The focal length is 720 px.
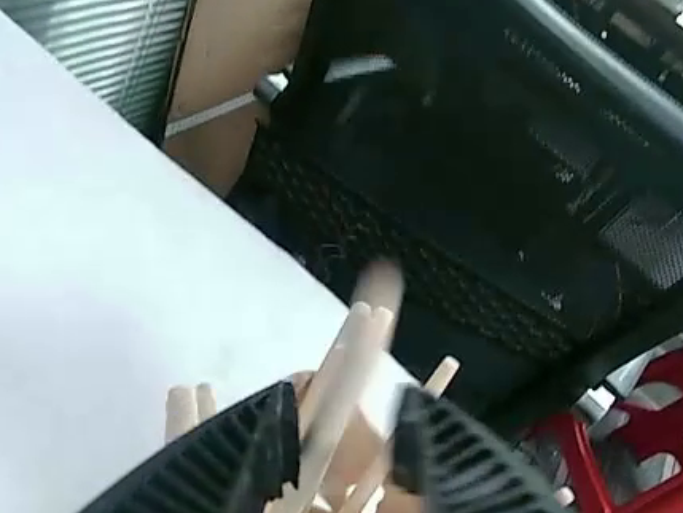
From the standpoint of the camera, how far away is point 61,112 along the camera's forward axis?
1.515ft

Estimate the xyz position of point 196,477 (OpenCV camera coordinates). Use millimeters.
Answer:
(-21, 32, 103)

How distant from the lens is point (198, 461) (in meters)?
0.107

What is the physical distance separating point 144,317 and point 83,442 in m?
0.081

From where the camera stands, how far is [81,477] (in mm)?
320

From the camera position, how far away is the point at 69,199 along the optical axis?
0.420 m

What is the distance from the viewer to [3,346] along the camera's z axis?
1.126 ft

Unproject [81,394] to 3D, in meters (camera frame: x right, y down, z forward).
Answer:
(-0.126, 0.067, 0.346)

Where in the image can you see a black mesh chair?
[494, 160]

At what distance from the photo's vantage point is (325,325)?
1.463 ft

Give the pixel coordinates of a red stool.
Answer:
(677, 432)

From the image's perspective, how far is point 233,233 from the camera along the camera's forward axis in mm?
462

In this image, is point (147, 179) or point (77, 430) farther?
point (147, 179)

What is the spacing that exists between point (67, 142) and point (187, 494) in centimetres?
39.2

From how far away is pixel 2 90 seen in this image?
1.482 feet

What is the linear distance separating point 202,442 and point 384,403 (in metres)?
0.319
